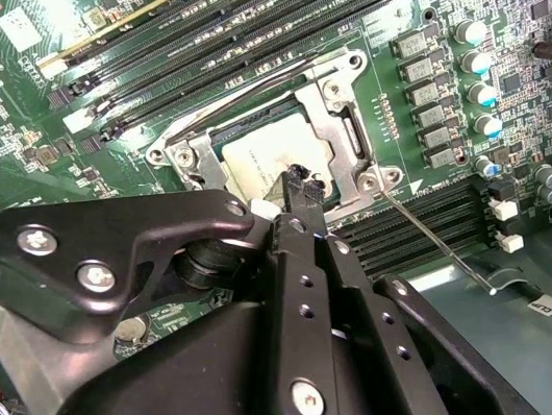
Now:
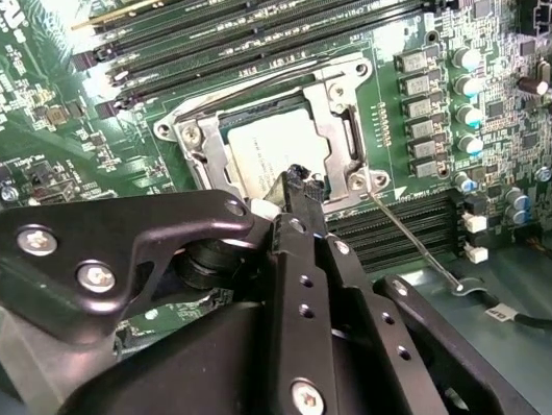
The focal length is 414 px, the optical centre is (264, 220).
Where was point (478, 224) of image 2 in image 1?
[508, 211]
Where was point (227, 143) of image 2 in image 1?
[223, 160]
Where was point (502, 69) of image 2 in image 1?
[513, 37]
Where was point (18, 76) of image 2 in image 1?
[2, 121]
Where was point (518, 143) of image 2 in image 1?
[542, 116]
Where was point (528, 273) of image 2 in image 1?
out of view
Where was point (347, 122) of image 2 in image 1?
[347, 120]
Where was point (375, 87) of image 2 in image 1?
[373, 78]
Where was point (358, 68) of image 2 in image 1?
[352, 60]
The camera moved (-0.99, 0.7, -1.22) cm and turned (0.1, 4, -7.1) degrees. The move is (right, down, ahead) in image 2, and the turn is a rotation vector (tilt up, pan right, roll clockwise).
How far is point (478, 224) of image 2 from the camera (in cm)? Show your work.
In image 1: (508, 211)
Lens distortion: small
Corrected for the turn = (508, 211) rotated by (-0.1, -4, 7.1) degrees = (470, 239)
Parallax in y = 239 - 224 = 15 px
Pixels from centre = 239 - 220 = 19 px
Depth = (focal length · move down - pixels from centre · move ahead) / parallax = (414 · 0.7 - 19 · (-1.22)) / 15 = (289.8 - (-23.18)) / 15 = 312.98 / 15 = 20.9 cm
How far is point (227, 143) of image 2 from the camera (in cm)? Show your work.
In image 1: (223, 160)
Lens distortion: small
Corrected for the turn = (223, 160) rotated by (-0.1, -4, 7.1) degrees = (201, 154)
Parallax in x = 201 - 227 = -26 px
Pixels from centre = 201 - 264 = -63 px
Depth = (focal length · move right - pixels from centre · move ahead) / parallax = (414 · (-0.99) - (-63) · (-1.22)) / (-26) = (-409.86 - 76.86) / (-26) = -486.72 / (-26) = 18.7 cm
